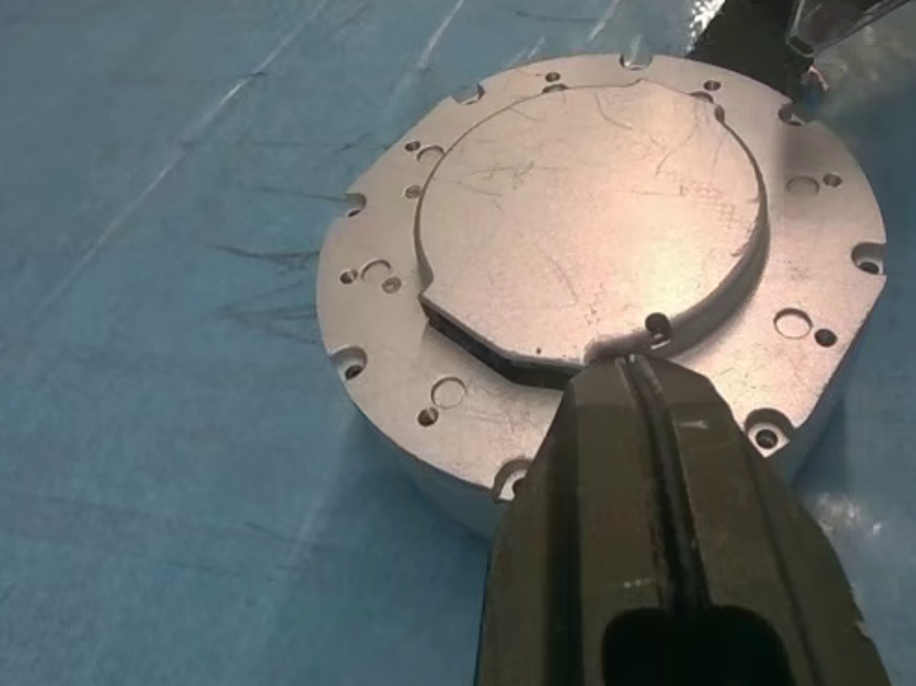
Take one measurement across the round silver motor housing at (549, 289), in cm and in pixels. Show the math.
Real size ≈ 9.3 cm
Endpoints: (323, 330), (882, 230)
Size in the image = √((882 − 323)² + (330 − 230)²) = 568 px
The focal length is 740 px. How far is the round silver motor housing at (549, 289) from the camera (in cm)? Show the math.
Distance = focal length × real size / size in the image = 740 × 9.3 / 568 = 12.1 cm
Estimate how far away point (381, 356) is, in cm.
11.7
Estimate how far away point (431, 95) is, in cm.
21.9
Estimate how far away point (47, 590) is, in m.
0.138
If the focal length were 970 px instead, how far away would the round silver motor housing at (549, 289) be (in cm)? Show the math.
Distance = focal length × real size / size in the image = 970 × 9.3 / 568 = 15.9 cm
